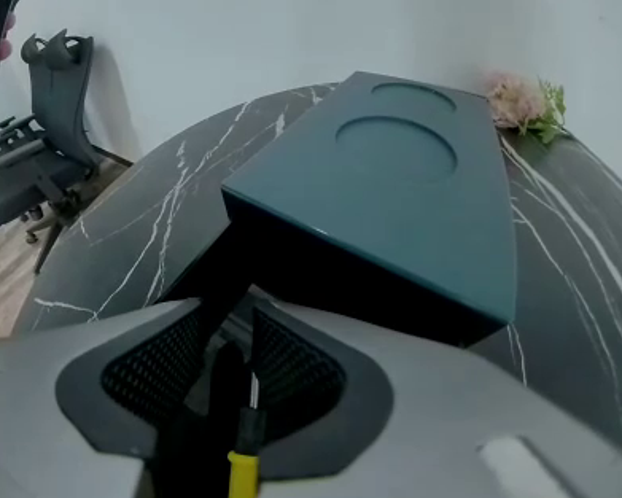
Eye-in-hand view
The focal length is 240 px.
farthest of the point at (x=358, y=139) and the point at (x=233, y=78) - the point at (x=233, y=78)
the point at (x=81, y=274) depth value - 13.9cm
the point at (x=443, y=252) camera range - 10.3cm
